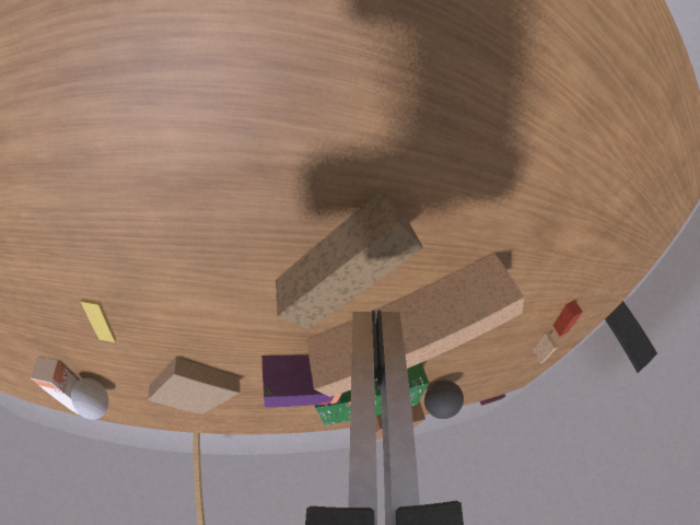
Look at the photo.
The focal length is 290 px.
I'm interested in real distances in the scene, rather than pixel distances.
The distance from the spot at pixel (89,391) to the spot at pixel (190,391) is 15 centimeters.
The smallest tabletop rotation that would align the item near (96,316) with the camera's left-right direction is 69°.
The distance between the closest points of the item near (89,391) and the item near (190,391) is 7 centimeters.
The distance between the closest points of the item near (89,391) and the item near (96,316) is 12 centimeters.
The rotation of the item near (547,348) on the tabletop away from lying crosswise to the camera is 85°.
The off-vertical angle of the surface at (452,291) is 0°.
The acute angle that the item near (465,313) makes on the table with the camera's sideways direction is 25°.
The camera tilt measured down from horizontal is 44°.
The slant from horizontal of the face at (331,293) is 0°.
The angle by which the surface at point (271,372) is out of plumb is 0°.
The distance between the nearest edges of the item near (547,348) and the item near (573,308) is 2 centimeters.
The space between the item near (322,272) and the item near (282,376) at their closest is 10 centimeters.
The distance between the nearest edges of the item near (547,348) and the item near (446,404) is 18 centimeters.
